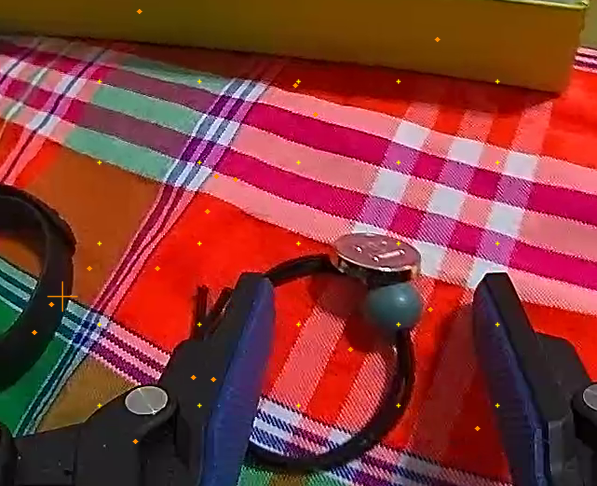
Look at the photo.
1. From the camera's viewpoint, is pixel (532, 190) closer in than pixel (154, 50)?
yes
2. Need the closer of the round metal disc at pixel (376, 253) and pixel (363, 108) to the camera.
the round metal disc at pixel (376, 253)
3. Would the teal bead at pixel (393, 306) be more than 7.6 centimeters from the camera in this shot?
yes
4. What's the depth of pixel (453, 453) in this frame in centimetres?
11.1 centimeters
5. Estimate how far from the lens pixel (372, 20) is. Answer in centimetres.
15.1 centimeters
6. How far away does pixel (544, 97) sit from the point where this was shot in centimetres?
15.3 centimeters
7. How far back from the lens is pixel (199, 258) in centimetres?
14.4 centimeters
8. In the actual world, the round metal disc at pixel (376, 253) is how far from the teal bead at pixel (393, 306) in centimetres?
1.4 centimeters
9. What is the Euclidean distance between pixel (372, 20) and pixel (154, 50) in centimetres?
8.1 centimeters
